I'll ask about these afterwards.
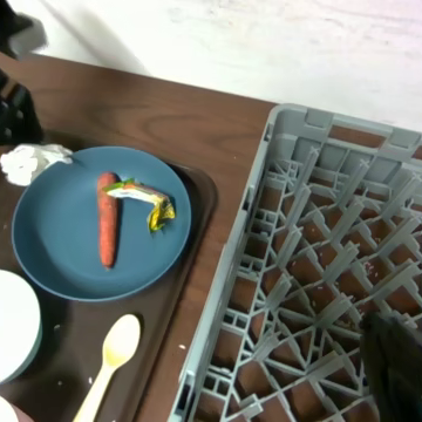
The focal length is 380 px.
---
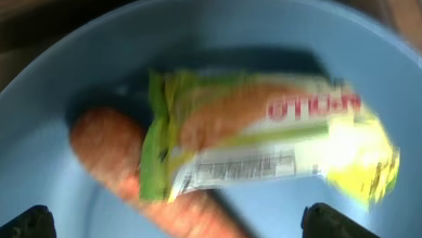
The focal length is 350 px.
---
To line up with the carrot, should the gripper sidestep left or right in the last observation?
Left
